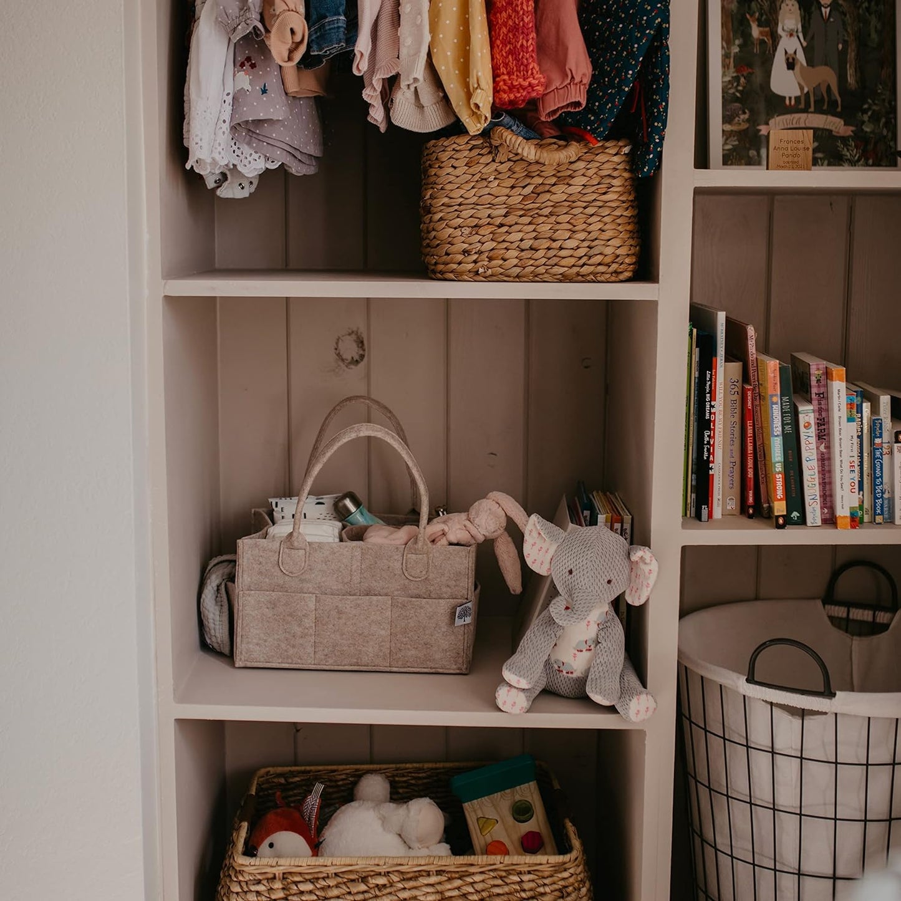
Would you mind estimating how wide the felt diaper caddy seen at (355, 593) is (metres)? around 0.35 m
Along its longest axis, how long is the woven seagrass basket with handles seen at (528, 210) (metres)? around 0.29 m
